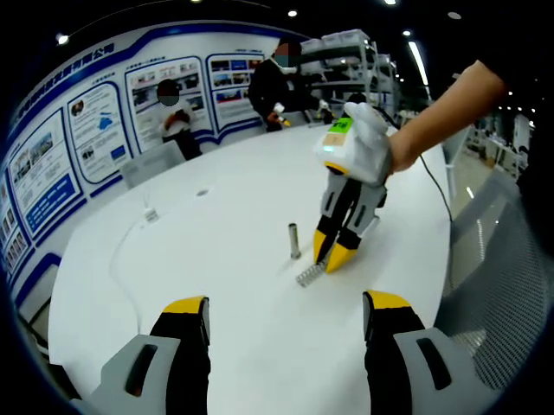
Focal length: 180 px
So how far away from us is the spring located at (306, 275) in this picture? I need it in cm. No need to be exact. Don't use digits.
twenty-three centimetres
Taking the spot at pixel (299, 337) as the reference, how far behind it is the pin located at (294, 239) in depth? I need it in cm. No need to be exact. Don't use digits.
eight centimetres
Guess how far the spot at pixel (236, 71) is from the lens. I need it in cm. No need to be exact. Don't use digits.
one hundred eighty-eight centimetres
The spot at pixel (251, 139) is how far from the camera? I need it in cm. No need to be exact. Don't use digits.
one hundred seventeen centimetres
Can you measure the pin located at (294, 239) to the spring located at (306, 275)? I need it in cm. No need to be exact. Don't use digits.
five centimetres
